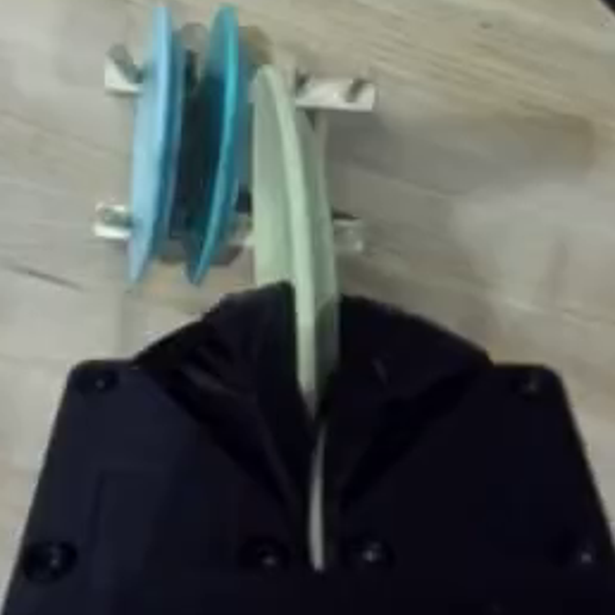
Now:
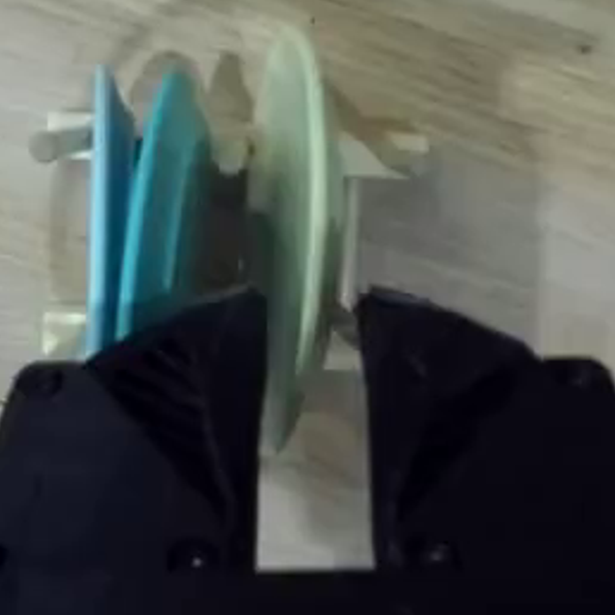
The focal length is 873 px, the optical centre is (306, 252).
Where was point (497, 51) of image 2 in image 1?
[423, 26]
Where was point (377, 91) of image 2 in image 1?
[341, 53]
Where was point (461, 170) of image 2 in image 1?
[401, 110]
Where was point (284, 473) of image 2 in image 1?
hidden
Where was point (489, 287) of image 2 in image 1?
[425, 196]
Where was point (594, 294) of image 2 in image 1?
[502, 203]
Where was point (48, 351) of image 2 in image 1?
[101, 234]
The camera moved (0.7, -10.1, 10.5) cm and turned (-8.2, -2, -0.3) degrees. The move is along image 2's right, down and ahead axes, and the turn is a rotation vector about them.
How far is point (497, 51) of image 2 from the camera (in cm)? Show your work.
In image 1: (423, 26)
Lens distortion: small
Without the rotation = (423, 26) rotated by (8.2, 2, 0.3) degrees = (462, -114)
Disparity in y = -114 - 51 = -165 px
Pixels from centre = -114 - 252 = -366 px
Depth = (focal length · move down - pixels from centre · move ahead) / disparity = (873 · (-10.1) - (-366) · 10.5) / (-165) = (-8817.3 - (-3843)) / (-165) = -4974.3 / (-165) = 30.1 cm
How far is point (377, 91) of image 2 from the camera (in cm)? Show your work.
In image 1: (341, 53)
Lens distortion: small
Without the rotation = (341, 53) rotated by (8.2, 2, 0.3) degrees = (375, -84)
Disparity in y = -84 - 91 = -175 px
Pixels from centre = -84 - 252 = -336 px
Depth = (focal length · move down - pixels from centre · move ahead) / disparity = (873 · (-10.1) - (-336) · 10.5) / (-175) = (-8817.3 - (-3528)) / (-175) = -5289.3 / (-175) = 30.2 cm
